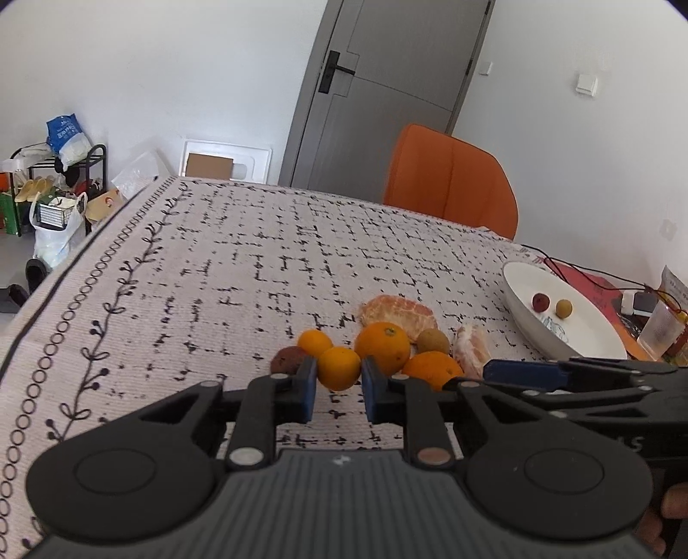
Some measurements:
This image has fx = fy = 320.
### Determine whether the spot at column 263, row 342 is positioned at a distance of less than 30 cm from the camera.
yes

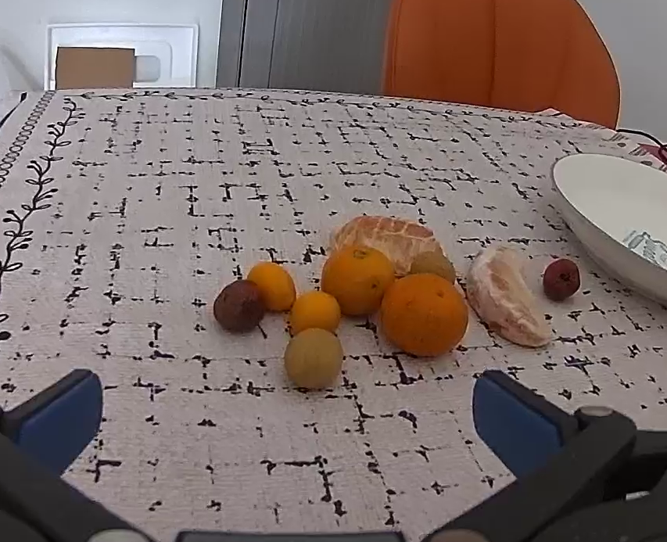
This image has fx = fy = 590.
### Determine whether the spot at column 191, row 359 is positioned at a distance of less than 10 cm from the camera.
no

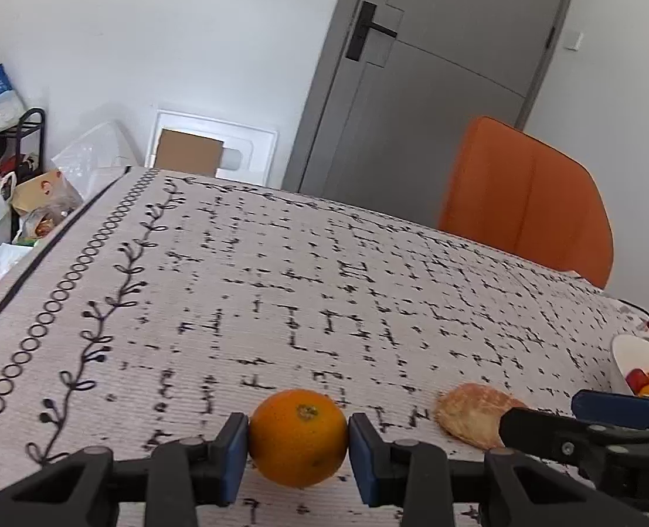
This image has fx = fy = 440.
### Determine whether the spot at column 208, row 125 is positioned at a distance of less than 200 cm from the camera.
yes

